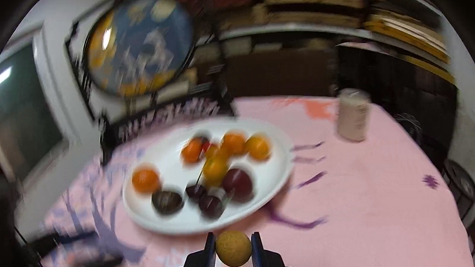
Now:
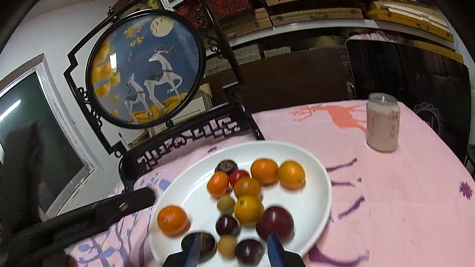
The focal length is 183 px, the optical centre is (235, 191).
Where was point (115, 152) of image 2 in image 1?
[99, 119]
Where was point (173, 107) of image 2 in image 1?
[159, 85]
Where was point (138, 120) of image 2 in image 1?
[124, 93]
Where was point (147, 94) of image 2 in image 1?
[138, 69]
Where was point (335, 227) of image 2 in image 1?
[295, 193]
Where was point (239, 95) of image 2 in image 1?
[223, 78]
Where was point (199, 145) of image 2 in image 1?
[179, 121]
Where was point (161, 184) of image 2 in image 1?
[138, 152]
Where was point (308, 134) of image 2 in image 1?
[281, 119]
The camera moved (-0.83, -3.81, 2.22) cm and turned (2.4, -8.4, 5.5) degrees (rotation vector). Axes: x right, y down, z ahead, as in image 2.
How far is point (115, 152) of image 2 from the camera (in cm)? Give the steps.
In image 1: (99, 119)
Lens distortion: too large to triangulate
Depth ≈ 42.4 cm
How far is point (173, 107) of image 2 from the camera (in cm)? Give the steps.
In image 1: (159, 85)
Lens distortion: too large to triangulate
Depth ≈ 38.1 cm
